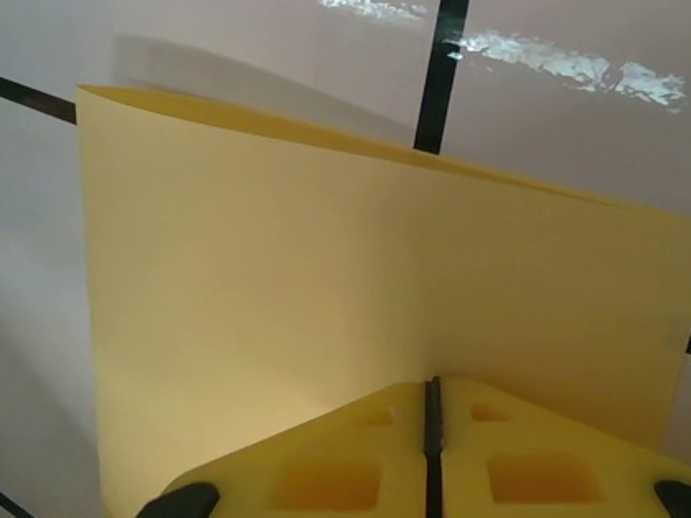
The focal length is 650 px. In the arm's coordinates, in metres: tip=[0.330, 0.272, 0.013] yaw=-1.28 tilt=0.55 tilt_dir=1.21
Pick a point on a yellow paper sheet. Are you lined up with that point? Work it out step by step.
Yellow paper sheet: at (286, 268)
Going straight down, the gripper lands at: (440, 409)
Error right in the image: about -0.023 m
Error up in the image: about 0.020 m
Image right, in the arm's axes = (cos(yaw), sin(yaw)) = (cos(-1.28), sin(-1.28)) = (0.287, -0.958)
Image up, in the arm's axes = (-sin(yaw), cos(yaw)) = (0.958, 0.287)
Move = error right * image right + error up * image up = -0.023 * (0.287, -0.958) + 0.020 * (0.958, 0.287) = (0.013, 0.028) m
New position = tip + move = (0.330, 0.272) + (0.013, 0.028) = (0.343, 0.300) m
Distance to move = sqrt(0.013^2 + 0.028^2) = 0.031 m
Lined up (within 0.02 m)? 0.031 >= 0.02, so no
